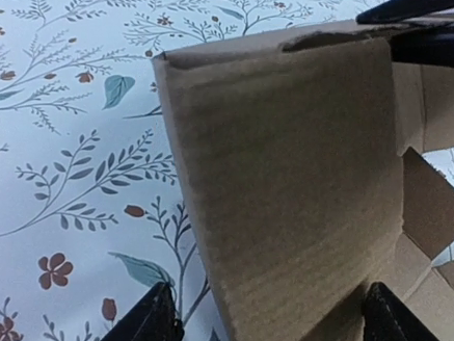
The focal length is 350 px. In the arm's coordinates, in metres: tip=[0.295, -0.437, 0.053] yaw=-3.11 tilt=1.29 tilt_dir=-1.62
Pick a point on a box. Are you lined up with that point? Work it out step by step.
Box: at (291, 125)
Going straight down, the gripper lands at: (270, 303)
Gap right in the image ≈ -0.012 m, after correcting for the viewing angle (in raw pixels, the point is right of the landing spot)
Gap up in the image ≈ 0.015 m
Image right, in the arm's axes = (cos(yaw), sin(yaw)) = (cos(-3.11), sin(-3.11)) = (-1.000, -0.032)
Image up, in the arm's axes = (-sin(yaw), cos(yaw)) = (0.032, -1.000)
Move = gap right * image right + gap up * image up = -0.012 * (-1.000, -0.032) + 0.015 * (0.032, -1.000) = (0.012, -0.015) m
Goal = tip + move = (0.295, -0.437) + (0.012, -0.015) = (0.307, -0.452) m
Length of the move = sqrt(0.012^2 + (-0.015)^2) = 0.019 m
Lined up (within 0.02 m)? 0.019 < 0.02, so yes
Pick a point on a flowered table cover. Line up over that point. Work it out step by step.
Flowered table cover: at (62, 213)
Going straight down, the gripper lands at: (270, 303)
Gap right in the image ≈ -0.086 m
Gap up in the image ≈ 0.044 m
Image right, in the arm's axes = (cos(yaw), sin(yaw)) = (cos(-3.11), sin(-3.11)) = (-1.000, -0.032)
Image up, in the arm's axes = (-sin(yaw), cos(yaw)) = (0.032, -1.000)
Move = gap right * image right + gap up * image up = -0.086 * (-1.000, -0.032) + 0.044 * (0.032, -1.000) = (0.087, -0.041) m
Goal = tip + move = (0.295, -0.437) + (0.087, -0.041) = (0.382, -0.478) m
Length of the move = sqrt(0.087^2 + (-0.041)^2) = 0.096 m
Lined up before the move (within 0.02 m)? 0.096 >= 0.02, so no
